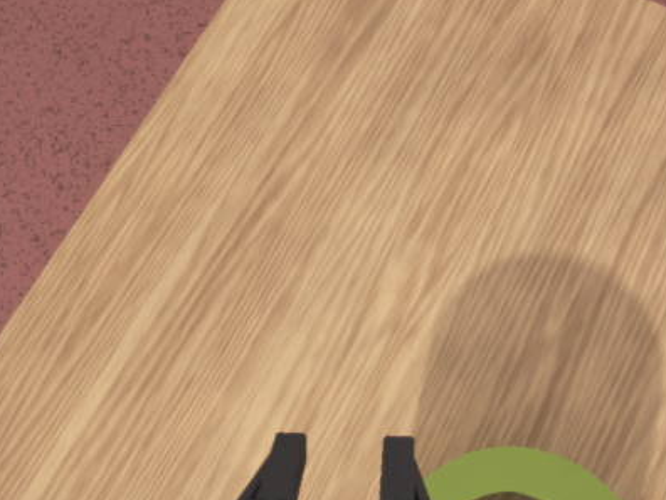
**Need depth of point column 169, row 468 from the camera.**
Estimated at 35.5 centimeters.

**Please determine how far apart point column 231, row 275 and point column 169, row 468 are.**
Somewhere around 10.4 centimeters.

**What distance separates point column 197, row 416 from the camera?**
It's roughly 36.2 centimeters from the lens.

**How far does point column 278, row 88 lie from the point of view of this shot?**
Point column 278, row 88 sits about 41.7 centimeters away.

